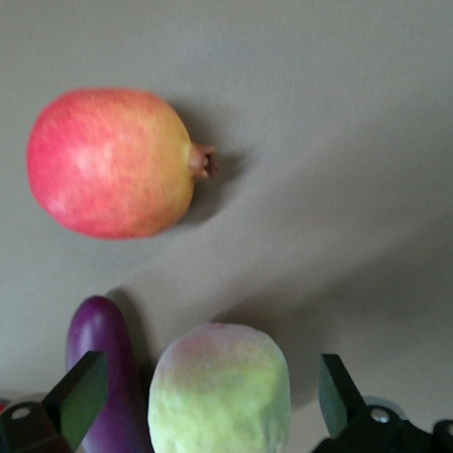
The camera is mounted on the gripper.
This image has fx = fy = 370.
Q1. how far is the pale yellow-green fruit seen at x=220, y=391 away from the gripper tips
A1. ~13 millimetres

Q2. How much do I need to move up or down, in my own frame, to center the gripper on the red fruit seen at x=115, y=164?
A2. up: 87 millimetres

Q3. Give the lateral move that would center the gripper on the red fruit seen at x=115, y=164.
A3. left: 41 millimetres

